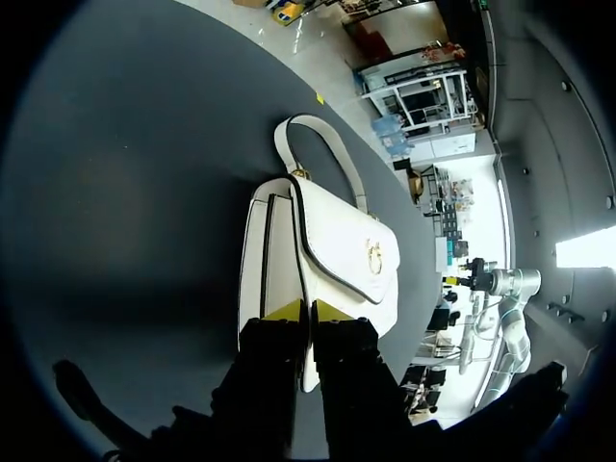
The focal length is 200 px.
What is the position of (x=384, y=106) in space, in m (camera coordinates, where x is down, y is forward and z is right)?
(-2.379, 3.226, 1.483)

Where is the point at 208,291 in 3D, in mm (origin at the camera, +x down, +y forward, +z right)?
(41, 118, -65)

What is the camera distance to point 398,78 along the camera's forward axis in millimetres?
2376

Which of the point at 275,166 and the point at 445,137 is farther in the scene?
the point at 445,137

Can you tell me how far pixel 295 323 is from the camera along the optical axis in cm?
8.4

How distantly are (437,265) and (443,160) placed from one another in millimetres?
4088

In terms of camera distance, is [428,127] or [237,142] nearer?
[237,142]

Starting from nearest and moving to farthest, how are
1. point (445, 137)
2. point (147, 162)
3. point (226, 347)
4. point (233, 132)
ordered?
point (147, 162) → point (226, 347) → point (233, 132) → point (445, 137)

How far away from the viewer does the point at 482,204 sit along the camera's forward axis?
410.5 cm

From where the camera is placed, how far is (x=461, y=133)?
3.180 meters

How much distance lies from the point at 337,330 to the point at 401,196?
1.781 ft

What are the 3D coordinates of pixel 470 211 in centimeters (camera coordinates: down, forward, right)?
(-50.2, 433.2, 451.1)

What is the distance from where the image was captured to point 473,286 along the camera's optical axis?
48.4cm

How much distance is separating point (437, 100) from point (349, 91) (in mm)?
1803

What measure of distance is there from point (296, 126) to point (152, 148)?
15.4 centimetres

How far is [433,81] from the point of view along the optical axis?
83.87 inches

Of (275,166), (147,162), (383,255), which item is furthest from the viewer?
(383,255)

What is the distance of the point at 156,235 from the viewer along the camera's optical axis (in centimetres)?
9.5

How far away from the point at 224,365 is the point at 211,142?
163 mm

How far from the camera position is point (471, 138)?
312.5cm

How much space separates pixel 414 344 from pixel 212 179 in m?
0.867

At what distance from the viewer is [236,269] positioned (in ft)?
0.436

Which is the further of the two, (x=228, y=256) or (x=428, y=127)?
(x=428, y=127)
